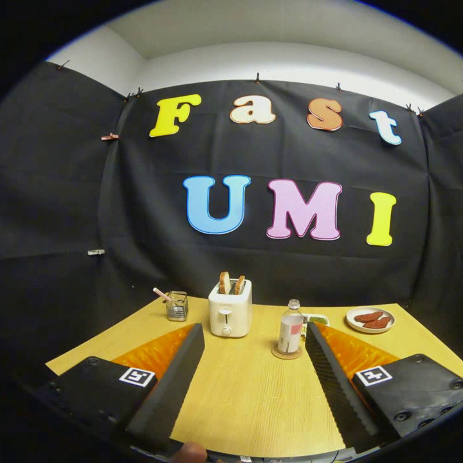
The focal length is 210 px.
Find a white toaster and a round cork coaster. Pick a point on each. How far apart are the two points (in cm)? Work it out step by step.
White toaster: pixel (229, 306), depth ≈ 56.6 cm
Round cork coaster: pixel (278, 354), depth ≈ 50.9 cm
Gap in the image plane ≈ 20.5 cm
Depth gap = 56.6 - 50.9 = 5.7 cm
Straight-line distance = sqrt(gap in the image plane^2 + depth gap^2) = sqrt(20.5^2 + 5.7^2) = 21.3 cm
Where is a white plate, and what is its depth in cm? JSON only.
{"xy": [361, 310], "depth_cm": 75.9}
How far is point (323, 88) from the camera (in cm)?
91.0
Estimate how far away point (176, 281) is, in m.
0.948
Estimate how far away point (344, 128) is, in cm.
93.2
